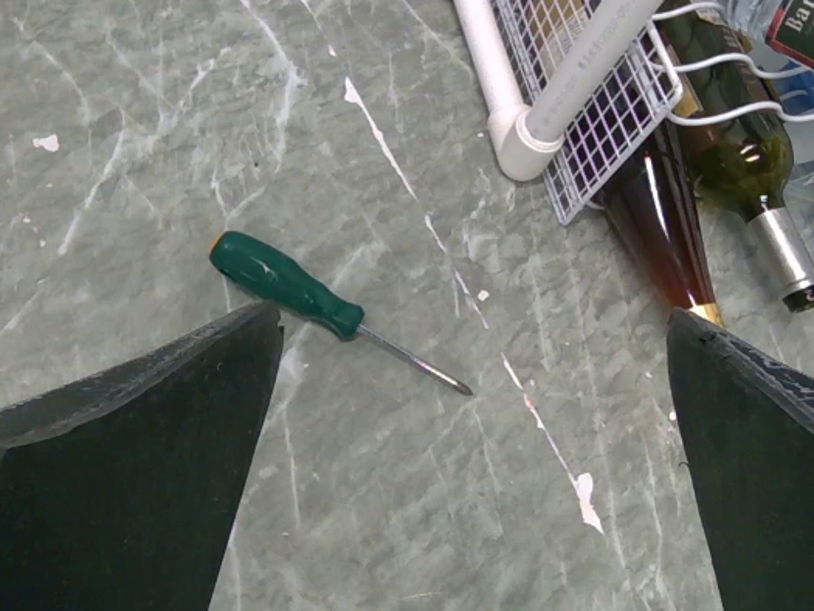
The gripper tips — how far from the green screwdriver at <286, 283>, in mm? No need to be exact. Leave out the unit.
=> 231
